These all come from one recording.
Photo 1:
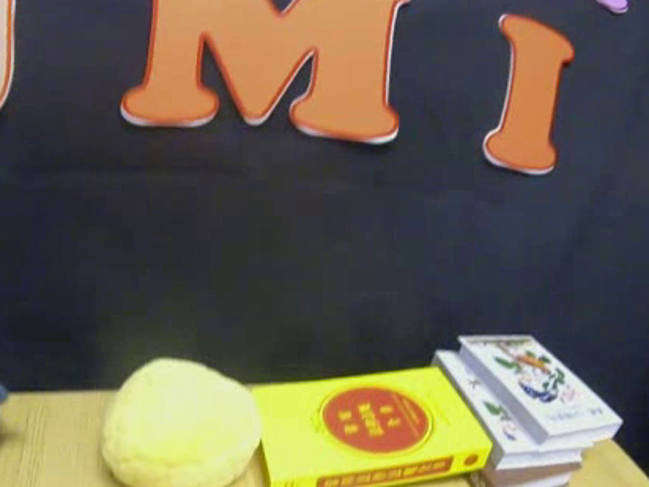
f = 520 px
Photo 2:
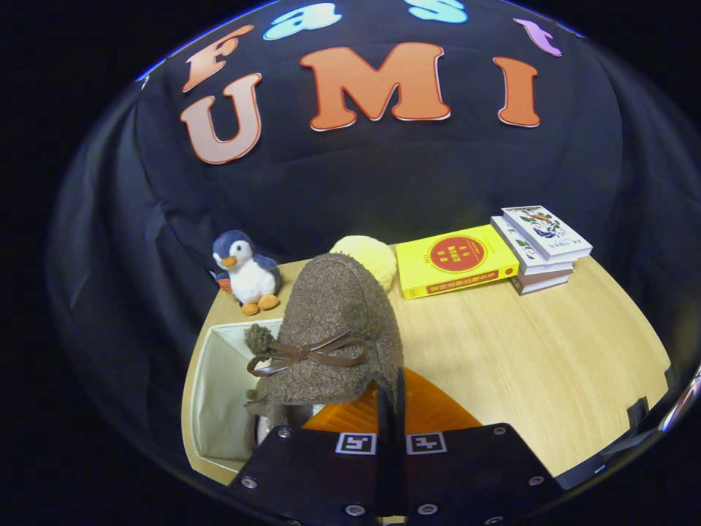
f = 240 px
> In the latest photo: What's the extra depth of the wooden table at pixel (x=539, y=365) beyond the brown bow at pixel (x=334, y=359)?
0.174 m
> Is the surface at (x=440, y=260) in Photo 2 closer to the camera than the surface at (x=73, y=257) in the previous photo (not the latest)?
yes
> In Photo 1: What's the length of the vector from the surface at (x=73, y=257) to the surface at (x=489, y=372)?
0.625 m
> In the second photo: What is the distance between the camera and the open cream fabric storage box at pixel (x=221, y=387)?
0.292 m
